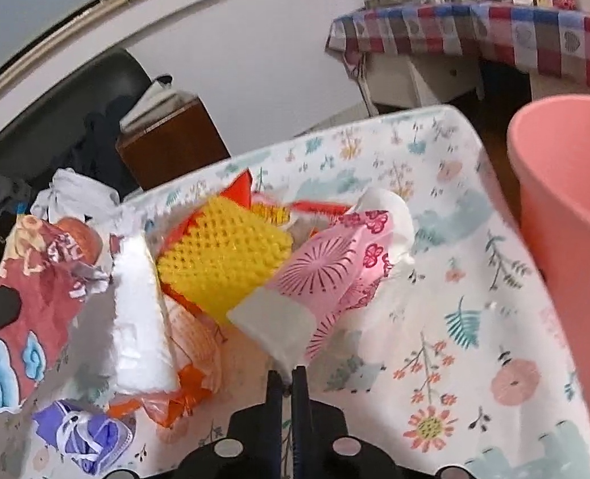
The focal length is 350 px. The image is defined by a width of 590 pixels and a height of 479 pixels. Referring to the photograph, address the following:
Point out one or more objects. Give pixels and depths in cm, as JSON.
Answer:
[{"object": "white foam block", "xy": [137, 323], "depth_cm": 15.6}, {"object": "orange plastic scrap", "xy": [191, 362], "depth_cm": 15.9}, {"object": "pink patterned packet", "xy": [335, 278], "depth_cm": 13.1}, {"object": "purple mask", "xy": [87, 434], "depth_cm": 15.7}]

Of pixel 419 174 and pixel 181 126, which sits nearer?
pixel 419 174

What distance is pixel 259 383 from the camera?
0.172 m

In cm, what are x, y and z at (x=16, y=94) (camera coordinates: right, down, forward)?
(-98.3, -57.5, 88.8)

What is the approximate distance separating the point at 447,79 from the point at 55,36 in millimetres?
1526

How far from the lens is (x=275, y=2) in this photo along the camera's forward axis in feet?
4.065

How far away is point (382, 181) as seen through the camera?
274 millimetres

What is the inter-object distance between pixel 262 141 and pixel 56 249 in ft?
4.706

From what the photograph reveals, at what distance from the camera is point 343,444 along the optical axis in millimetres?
73

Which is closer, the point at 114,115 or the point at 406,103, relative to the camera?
the point at 114,115

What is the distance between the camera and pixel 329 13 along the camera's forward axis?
1.356 metres

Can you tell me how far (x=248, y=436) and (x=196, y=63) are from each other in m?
1.424

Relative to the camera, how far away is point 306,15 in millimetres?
1320

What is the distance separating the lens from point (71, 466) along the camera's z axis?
161mm

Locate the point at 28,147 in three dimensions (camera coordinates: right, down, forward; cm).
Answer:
(-86.8, -34.3, 88.6)

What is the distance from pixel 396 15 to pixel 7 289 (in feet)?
4.470

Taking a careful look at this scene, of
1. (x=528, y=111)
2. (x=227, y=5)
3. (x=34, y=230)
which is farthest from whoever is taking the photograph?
(x=227, y=5)

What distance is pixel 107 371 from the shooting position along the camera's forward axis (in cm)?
22.3
